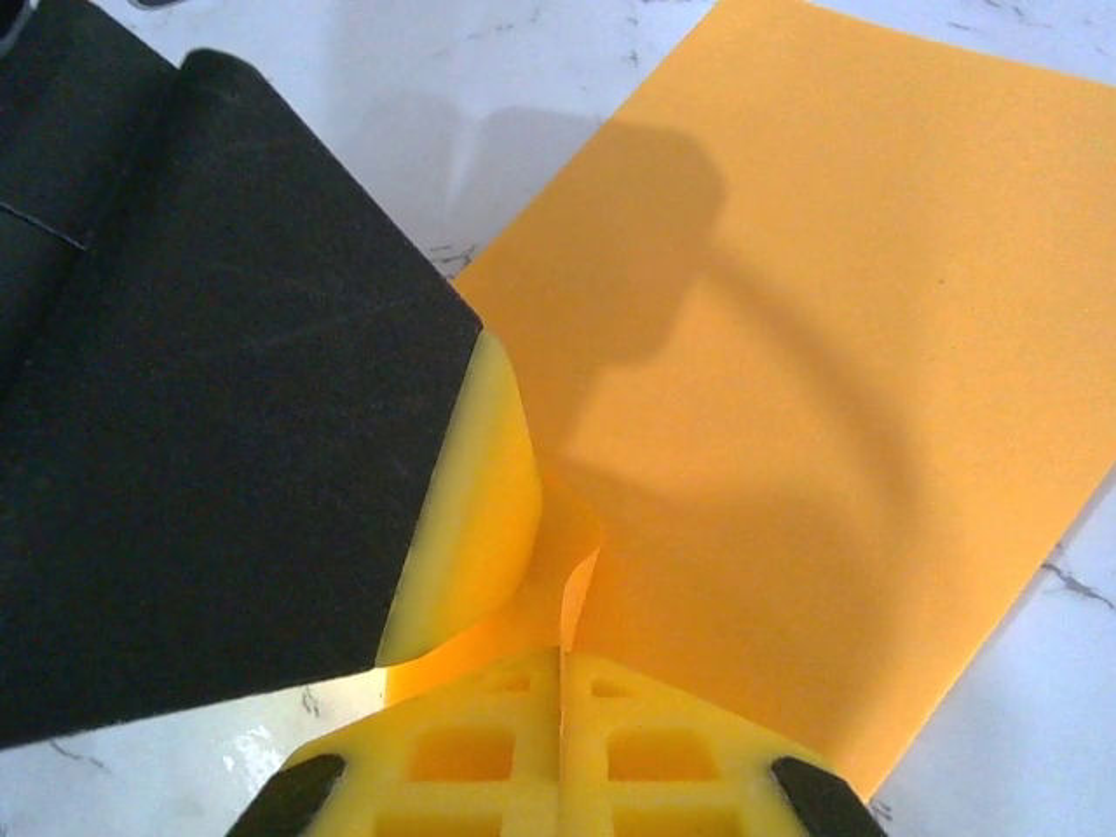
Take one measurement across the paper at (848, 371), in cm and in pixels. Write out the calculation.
True span: about 9.8 cm
Edges: (569, 167), (1063, 528)
Span in the image = sqrt((1063 - 569)^2 + (528 - 167)^2) = 612 px
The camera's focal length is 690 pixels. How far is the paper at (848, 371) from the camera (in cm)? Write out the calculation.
Distance from the camera = focal length * true span / span in the image = 690 * 9.8 / 612 = 11.0 cm
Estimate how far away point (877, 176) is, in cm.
11.4
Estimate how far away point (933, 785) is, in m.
0.084
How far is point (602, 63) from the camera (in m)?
0.136
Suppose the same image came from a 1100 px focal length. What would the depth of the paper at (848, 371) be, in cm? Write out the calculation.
Distance from the camera = focal length * true span / span in the image = 1100 * 9.8 / 612 = 17.6 cm
